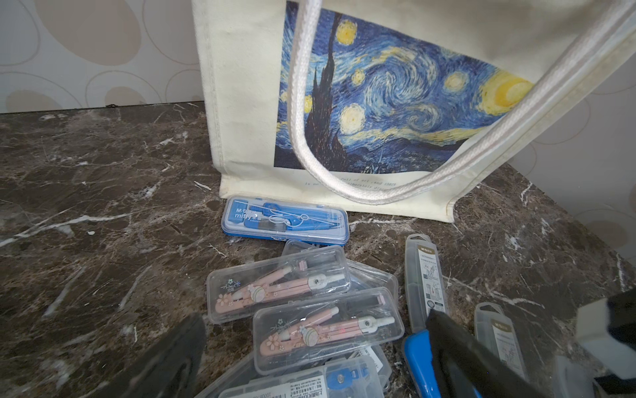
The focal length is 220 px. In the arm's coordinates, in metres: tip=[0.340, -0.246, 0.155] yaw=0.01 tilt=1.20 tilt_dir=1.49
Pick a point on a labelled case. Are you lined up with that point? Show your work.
Labelled case: pixel (246, 288)
Going straight down, the gripper lands at: (284, 363)
Gap right in the image ≈ -0.040 m
Gap up in the image ≈ 0.056 m
Image right, in the arm's axes = (cos(yaw), sin(yaw)) = (cos(0.01), sin(0.01)) = (1.000, 0.010)
Image up, in the arm's axes = (-sin(yaw), cos(yaw)) = (-0.010, 1.000)
Move = gap right * image right + gap up * image up = -0.040 * (1.000, 0.010) + 0.056 * (-0.010, 1.000) = (-0.041, 0.056) m
Goal = tip + move = (0.340, -0.246) + (-0.041, 0.056) = (0.299, -0.190) m
Length of the move = sqrt((-0.041)^2 + 0.056^2) = 0.069 m
Lined up (within 0.02 m)? 0.069 >= 0.02, so no
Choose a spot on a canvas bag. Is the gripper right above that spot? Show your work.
Canvas bag: pixel (431, 69)
Going straight down, the gripper lands at: (284, 363)
Gap right in the image ≈ 0.097 m
Gap up in the image ≈ 0.187 m
Image right, in the arm's axes = (cos(yaw), sin(yaw)) = (cos(0.01), sin(0.01)) = (1.000, 0.010)
Image up, in the arm's axes = (-sin(yaw), cos(yaw)) = (-0.010, 1.000)
Move = gap right * image right + gap up * image up = 0.097 * (1.000, 0.010) + 0.187 * (-0.010, 1.000) = (0.095, 0.188) m
Goal = tip + move = (0.340, -0.246) + (0.095, 0.188) = (0.435, -0.058) m
Length of the move = sqrt(0.095^2 + 0.188^2) = 0.211 m
Lined up (within 0.02 m)? 0.211 >= 0.02, so no
